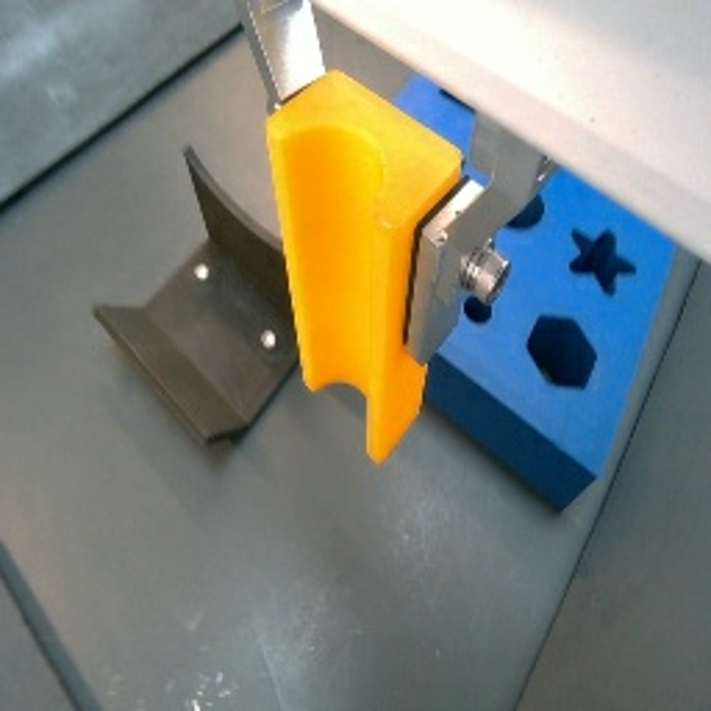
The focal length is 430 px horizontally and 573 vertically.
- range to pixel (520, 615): 256 mm.
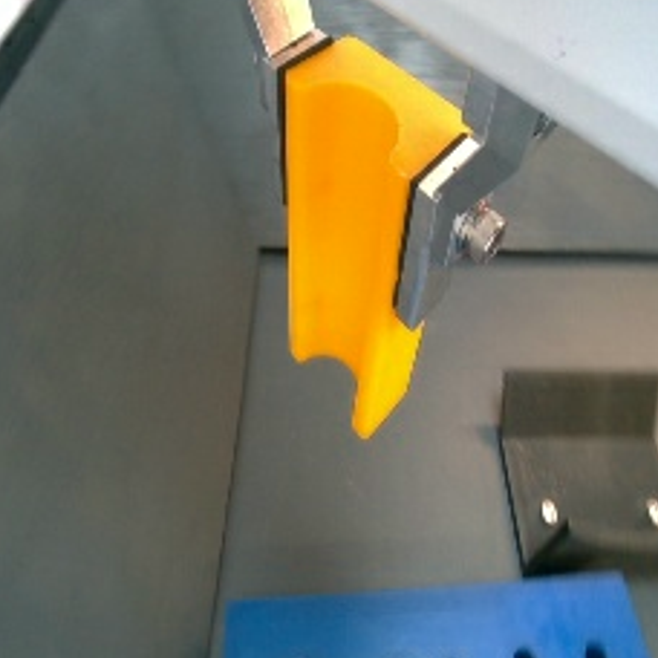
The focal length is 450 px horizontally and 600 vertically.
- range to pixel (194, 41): 415 mm.
